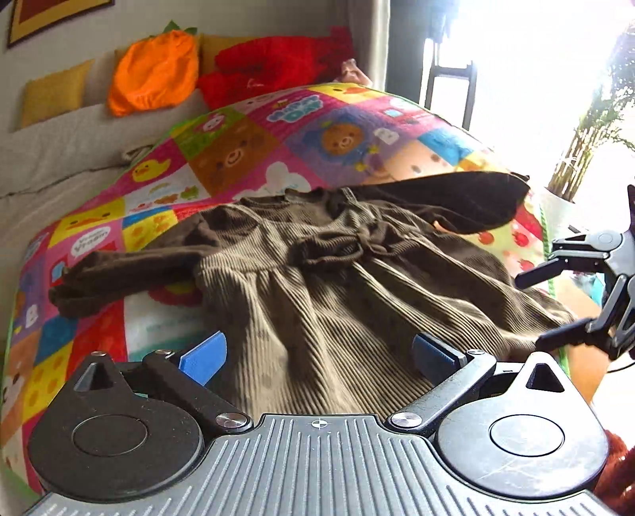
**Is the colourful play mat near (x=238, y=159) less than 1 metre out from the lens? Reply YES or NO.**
YES

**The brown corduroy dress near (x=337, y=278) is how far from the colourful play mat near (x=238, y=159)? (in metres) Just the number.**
0.450

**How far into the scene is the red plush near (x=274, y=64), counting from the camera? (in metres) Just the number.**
0.841

